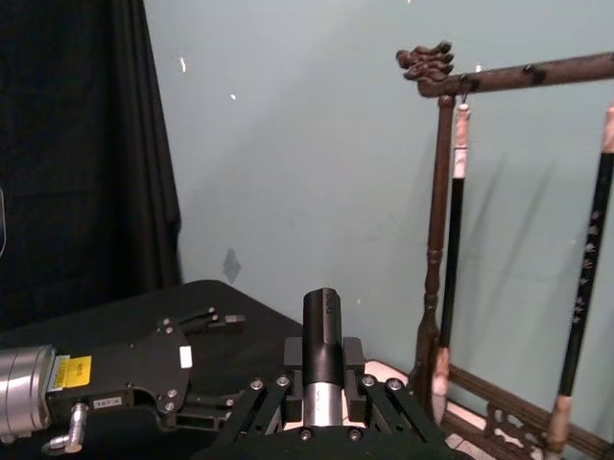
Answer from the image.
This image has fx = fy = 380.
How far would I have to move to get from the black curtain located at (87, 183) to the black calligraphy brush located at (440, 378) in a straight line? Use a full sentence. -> The 3D distance between the black curtain located at (87, 183) and the black calligraphy brush located at (440, 378) comes to 0.823 meters.
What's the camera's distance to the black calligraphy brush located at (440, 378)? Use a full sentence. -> Seen from the camera, the black calligraphy brush located at (440, 378) lies at a depth of 0.303 meters.
